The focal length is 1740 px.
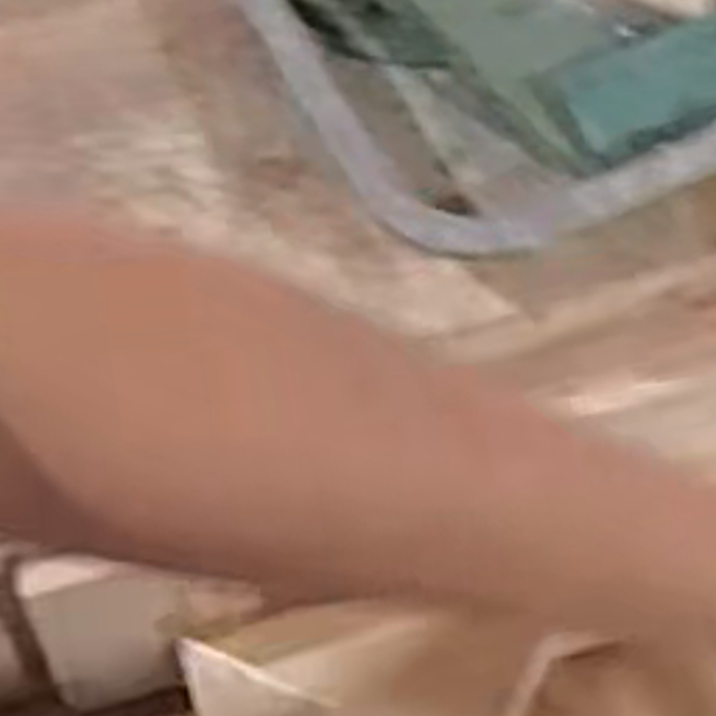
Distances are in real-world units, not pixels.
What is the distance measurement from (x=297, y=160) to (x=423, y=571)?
24.2cm

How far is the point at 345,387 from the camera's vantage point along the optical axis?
40.2cm

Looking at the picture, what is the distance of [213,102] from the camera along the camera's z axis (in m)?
0.64

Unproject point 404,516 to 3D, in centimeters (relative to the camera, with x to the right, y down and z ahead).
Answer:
(1.1, 3.6, 40.4)

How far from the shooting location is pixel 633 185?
54.5cm

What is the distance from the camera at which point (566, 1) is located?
61.8cm

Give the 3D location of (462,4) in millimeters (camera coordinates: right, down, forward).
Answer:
(38, -128, 620)

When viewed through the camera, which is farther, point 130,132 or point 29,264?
point 130,132

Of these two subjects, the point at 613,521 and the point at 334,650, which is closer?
the point at 613,521

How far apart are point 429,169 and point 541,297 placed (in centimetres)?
7.0

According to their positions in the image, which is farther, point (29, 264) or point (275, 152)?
point (275, 152)

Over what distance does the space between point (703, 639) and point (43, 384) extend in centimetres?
16.4

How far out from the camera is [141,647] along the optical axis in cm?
63.7

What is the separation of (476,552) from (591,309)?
0.20 meters

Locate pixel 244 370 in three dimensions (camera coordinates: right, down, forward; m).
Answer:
(-0.026, 0.003, 0.402)

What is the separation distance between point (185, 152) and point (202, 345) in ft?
0.76

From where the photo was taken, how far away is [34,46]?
659mm

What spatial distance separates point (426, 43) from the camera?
630mm

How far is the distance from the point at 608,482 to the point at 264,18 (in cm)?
26.4

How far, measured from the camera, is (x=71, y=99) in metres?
0.63

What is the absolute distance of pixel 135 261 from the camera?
403mm
